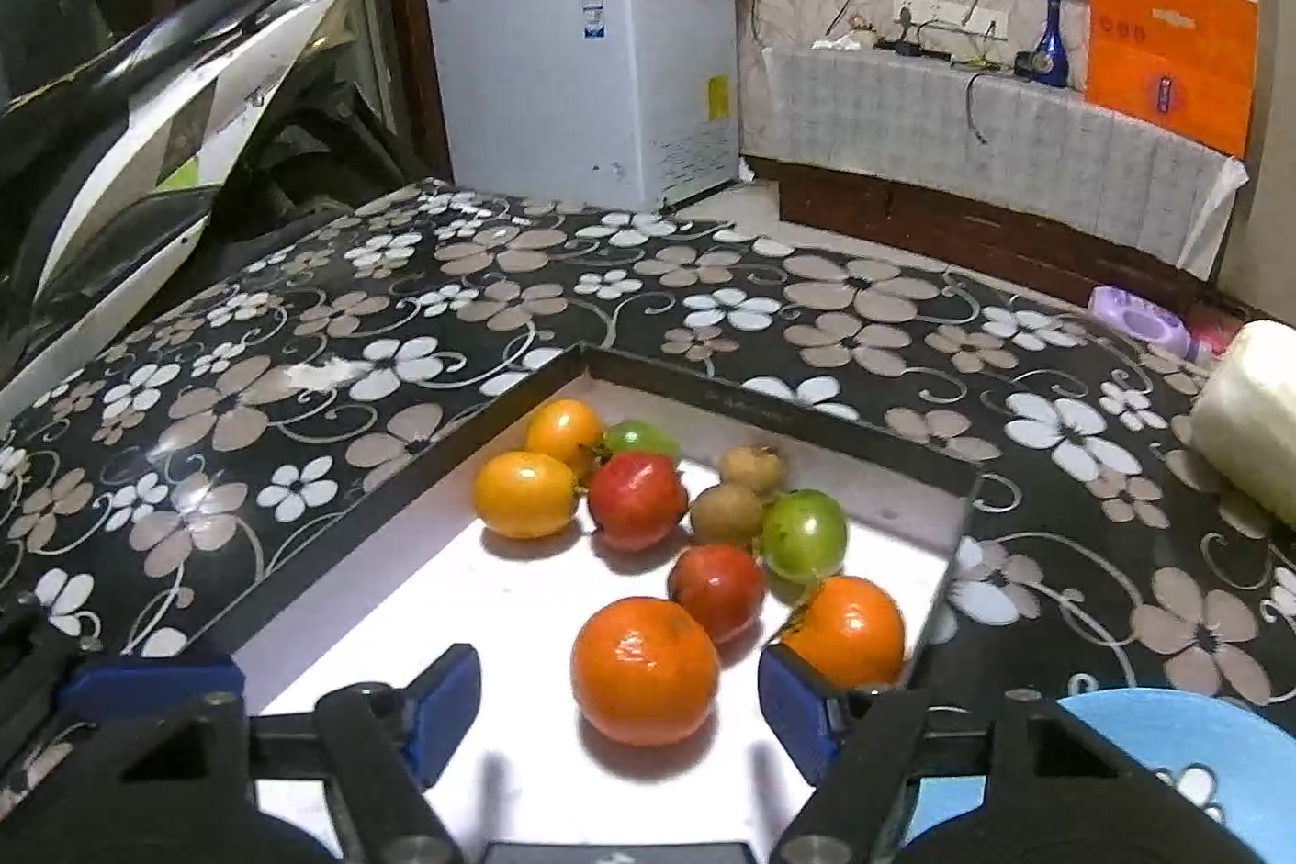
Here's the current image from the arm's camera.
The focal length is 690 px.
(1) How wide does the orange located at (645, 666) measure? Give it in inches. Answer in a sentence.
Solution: The width across the orange located at (645, 666) works out to 1.5 inches.
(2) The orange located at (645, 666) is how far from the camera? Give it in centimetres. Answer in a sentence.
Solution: The orange located at (645, 666) lies at roughly 17.0 centimetres from the camera.
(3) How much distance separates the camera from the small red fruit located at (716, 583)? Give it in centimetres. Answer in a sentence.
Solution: The small red fruit located at (716, 583) has a depth from the camera of 19.9 centimetres.
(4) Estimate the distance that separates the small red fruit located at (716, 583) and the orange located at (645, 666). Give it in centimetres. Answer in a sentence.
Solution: A string stretched from the small red fruit located at (716, 583) to the orange located at (645, 666) would measure 4.0 centimetres.
